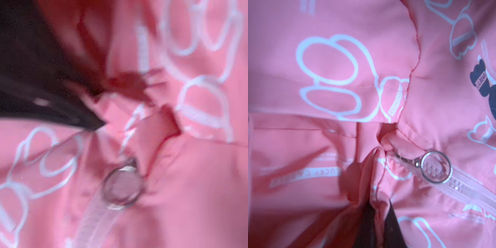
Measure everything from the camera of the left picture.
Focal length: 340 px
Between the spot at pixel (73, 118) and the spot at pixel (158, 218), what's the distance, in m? 0.06 meters.
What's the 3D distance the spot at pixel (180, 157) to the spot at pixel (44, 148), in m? 0.08 meters.
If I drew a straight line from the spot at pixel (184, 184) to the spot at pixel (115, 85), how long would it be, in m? 0.06 meters.
